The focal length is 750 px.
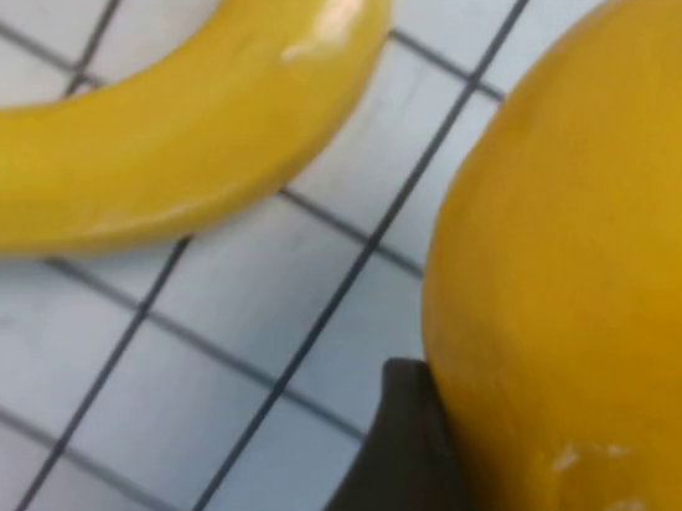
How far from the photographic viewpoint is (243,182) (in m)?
0.163

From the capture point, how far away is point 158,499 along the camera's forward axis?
19.9 cm

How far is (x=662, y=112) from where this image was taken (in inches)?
2.78

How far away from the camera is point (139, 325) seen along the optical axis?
0.625 ft

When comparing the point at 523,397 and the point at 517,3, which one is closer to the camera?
the point at 523,397

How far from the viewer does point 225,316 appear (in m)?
0.188

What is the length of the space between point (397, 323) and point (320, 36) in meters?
0.070

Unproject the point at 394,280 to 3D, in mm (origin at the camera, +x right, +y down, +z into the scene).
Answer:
(13, 6, 182)

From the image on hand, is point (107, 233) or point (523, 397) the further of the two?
point (107, 233)

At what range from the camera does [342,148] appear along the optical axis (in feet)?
0.578

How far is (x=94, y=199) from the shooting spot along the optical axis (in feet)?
0.523

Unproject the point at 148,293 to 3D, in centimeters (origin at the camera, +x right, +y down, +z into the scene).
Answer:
(-4.8, 1.0, 18.8)

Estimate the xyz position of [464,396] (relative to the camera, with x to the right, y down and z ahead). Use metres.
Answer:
(0.014, 0.016, 0.085)

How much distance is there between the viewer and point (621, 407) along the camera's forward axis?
6.7 centimetres

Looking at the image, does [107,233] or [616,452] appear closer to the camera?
[616,452]

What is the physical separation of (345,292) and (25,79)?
9.1 cm

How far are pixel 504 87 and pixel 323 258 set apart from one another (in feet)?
0.190

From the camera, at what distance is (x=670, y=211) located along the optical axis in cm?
6.7

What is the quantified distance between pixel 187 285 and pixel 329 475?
61mm

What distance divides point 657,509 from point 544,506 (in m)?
0.011
